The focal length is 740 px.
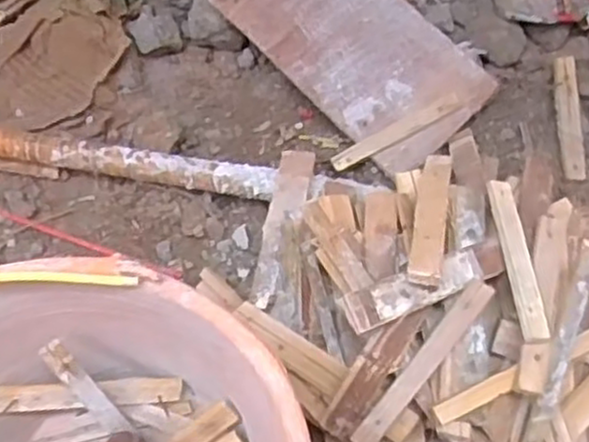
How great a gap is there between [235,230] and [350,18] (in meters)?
0.281

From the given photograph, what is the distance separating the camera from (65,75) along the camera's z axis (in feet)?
2.847

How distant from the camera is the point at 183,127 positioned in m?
0.847

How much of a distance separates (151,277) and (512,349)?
1.002 feet

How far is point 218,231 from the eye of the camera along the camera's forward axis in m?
0.800

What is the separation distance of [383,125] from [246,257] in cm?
21.2

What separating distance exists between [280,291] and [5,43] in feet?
1.535

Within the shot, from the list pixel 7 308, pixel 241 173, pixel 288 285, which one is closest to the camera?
pixel 7 308

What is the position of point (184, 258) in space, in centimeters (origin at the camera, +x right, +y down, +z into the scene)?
(-11.6, 4.0, 79.2)

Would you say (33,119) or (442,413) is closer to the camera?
(442,413)

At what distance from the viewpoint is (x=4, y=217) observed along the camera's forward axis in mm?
824

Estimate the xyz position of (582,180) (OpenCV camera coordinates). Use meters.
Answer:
(0.314, -0.044, 0.792)

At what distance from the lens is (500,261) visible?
24.34 inches

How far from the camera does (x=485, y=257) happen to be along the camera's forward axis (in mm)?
622

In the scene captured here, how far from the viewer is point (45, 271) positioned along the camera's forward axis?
51.3 centimetres

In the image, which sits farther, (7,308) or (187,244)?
(187,244)

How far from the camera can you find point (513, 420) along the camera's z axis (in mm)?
590

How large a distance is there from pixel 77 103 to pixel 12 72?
0.089 meters

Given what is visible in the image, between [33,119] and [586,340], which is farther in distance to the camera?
[33,119]

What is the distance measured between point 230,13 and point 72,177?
0.259 m

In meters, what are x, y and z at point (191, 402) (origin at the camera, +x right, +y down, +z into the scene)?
(-0.094, 0.166, 0.682)

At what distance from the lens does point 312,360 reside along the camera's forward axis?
0.639m

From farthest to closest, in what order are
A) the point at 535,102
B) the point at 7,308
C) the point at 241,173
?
the point at 535,102
the point at 241,173
the point at 7,308
